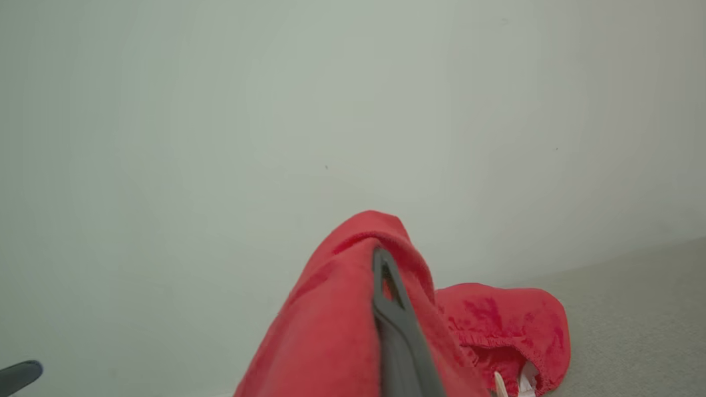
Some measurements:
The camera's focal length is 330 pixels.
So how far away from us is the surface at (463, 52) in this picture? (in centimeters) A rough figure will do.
71
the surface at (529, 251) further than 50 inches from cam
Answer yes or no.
No
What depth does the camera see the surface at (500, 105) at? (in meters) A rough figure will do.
0.73
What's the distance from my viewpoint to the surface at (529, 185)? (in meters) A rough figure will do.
0.76
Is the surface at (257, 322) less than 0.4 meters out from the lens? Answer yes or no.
No
